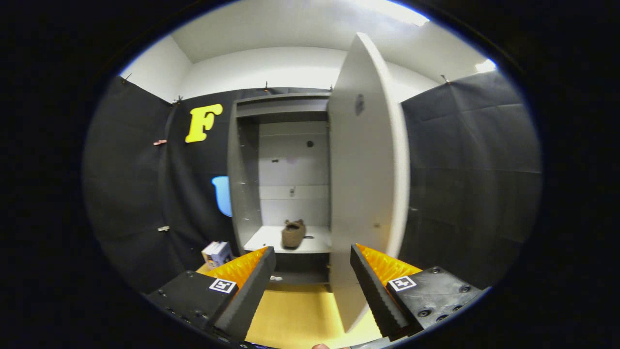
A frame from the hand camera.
- Which of the small white box near column 217, row 253 and the point at column 418, row 250 is the camera farther from?
= point at column 418, row 250
- depth of the point at column 242, row 83
In millimeters, please.
= 849
- In this image, is the point at column 307, row 223 over 360 millimetres away from the camera? Return a boolean.
= True
- The point at column 307, row 223 to the small white box near column 217, row 253, how far in millimeters?
= 473
- What depth would a depth sensor at the camera report for the point at column 414, row 175 in millimeters?
= 871
- Quick one: depth of the point at column 297, row 131 in millimeters?
= 760
- If I'm looking through this camera, how far away is the point at column 264, row 209 in millimeters?
= 765
- What depth would a depth sensor at the camera report for the point at column 257, row 134 in millimeters?
= 713
